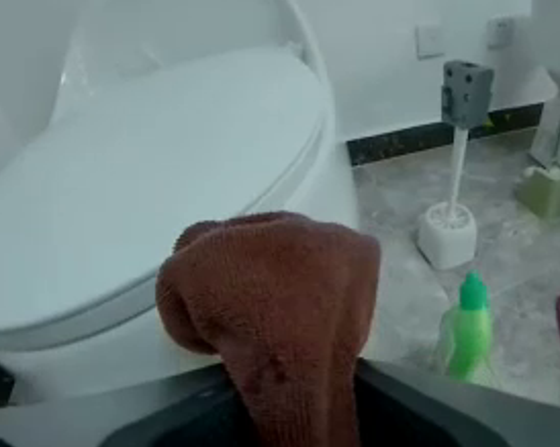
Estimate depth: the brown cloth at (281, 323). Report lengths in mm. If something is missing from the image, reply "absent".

80 millimeters.

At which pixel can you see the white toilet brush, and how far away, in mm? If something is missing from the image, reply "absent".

(452, 192), 521 millimeters

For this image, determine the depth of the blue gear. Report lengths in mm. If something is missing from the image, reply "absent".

absent

